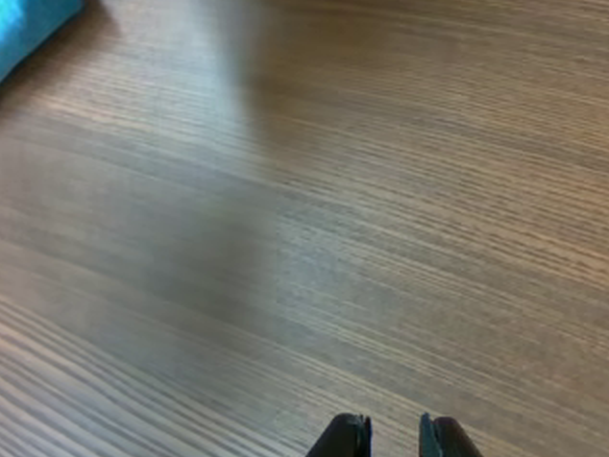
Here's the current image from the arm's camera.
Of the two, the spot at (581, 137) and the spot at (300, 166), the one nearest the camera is the spot at (581, 137).
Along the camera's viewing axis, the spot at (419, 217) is 310 mm out.
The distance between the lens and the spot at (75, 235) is 402 mm.
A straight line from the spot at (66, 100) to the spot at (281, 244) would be 187 mm long.
